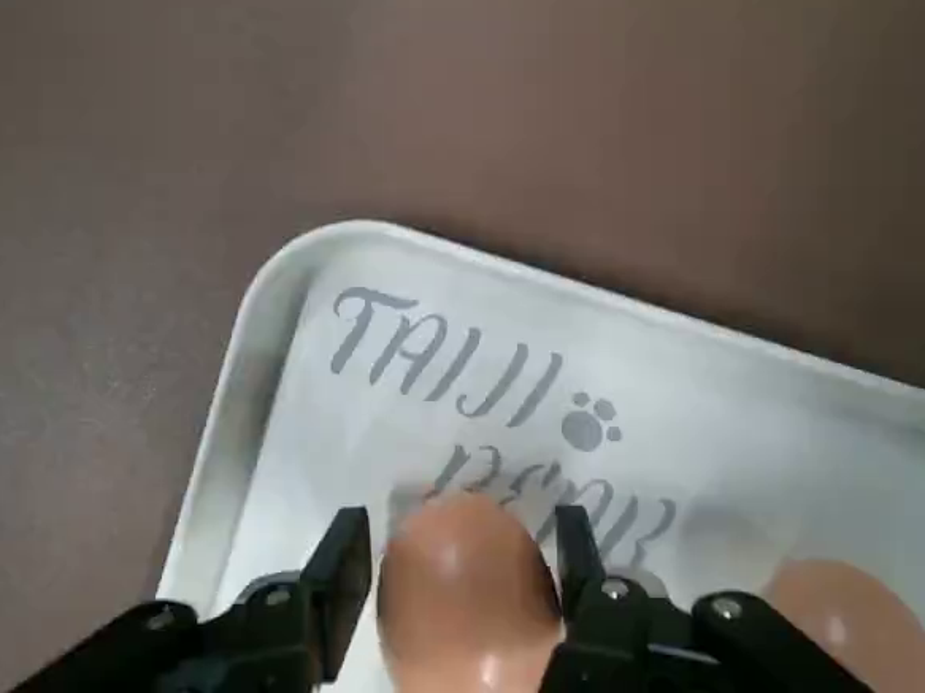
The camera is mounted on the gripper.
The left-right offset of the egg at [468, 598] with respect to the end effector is 0.2 centimetres right.
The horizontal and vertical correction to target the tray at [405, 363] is 1.7 centimetres left and 4.0 centimetres up.
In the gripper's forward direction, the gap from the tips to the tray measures 1.6 centimetres.
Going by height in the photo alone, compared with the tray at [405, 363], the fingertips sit lower.
